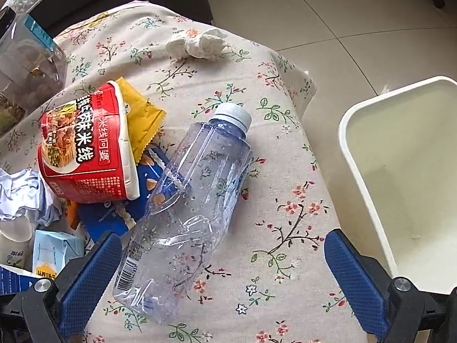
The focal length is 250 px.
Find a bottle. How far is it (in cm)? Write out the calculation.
Location: (188, 207)
Edges: (152, 191), (227, 230)
Size in pixels = √((227 − 152)² + (230 − 191)²) = 85 px
True size ≈ 6.4 cm
Depth = focal length × true size ÷ size in pixels = 250 × 6.4 ÷ 85 = 18.8 cm
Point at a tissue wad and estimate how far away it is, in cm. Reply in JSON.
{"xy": [200, 43], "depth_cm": 24.0}
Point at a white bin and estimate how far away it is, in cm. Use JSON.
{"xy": [427, 183], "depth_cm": 32.4}
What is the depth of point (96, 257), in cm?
8.6
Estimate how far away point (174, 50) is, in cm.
27.0
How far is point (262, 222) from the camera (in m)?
0.200
